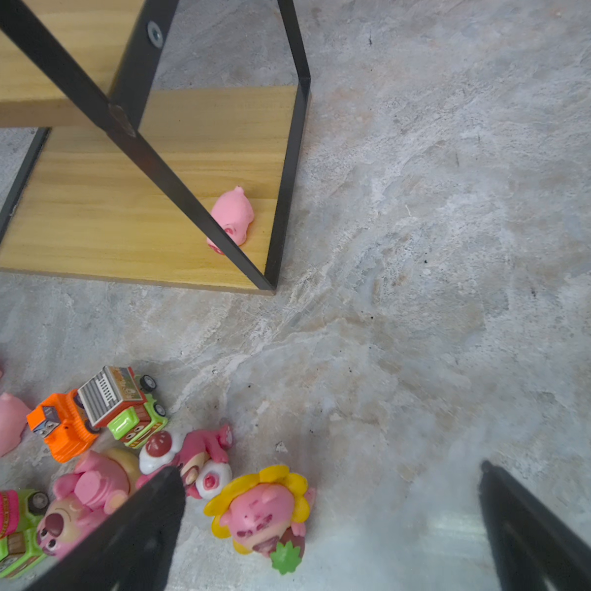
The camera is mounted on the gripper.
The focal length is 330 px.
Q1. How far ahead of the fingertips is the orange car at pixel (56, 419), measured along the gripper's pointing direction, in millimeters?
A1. About 115 millimeters.

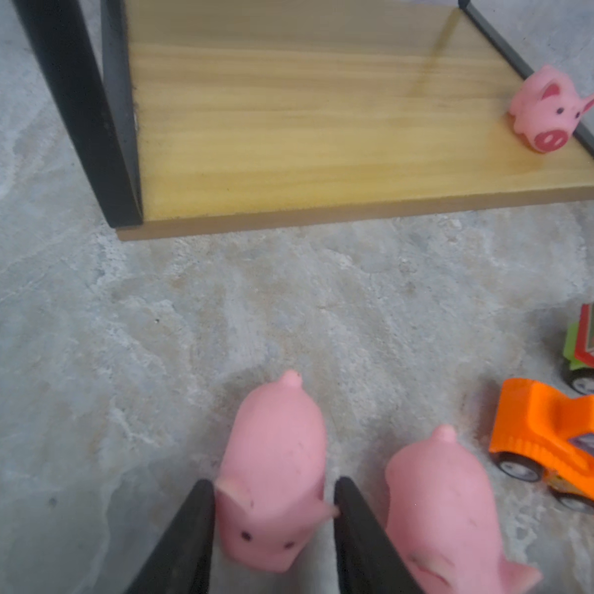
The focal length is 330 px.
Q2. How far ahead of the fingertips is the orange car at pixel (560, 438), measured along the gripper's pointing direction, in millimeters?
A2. About 16 millimeters.

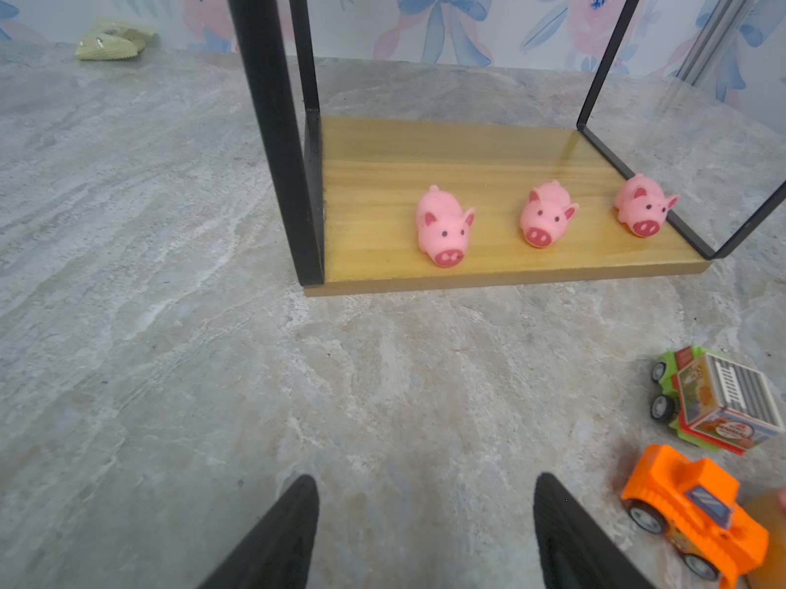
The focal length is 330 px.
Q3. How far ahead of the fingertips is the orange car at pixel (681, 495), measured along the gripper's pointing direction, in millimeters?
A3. About 20 millimeters.

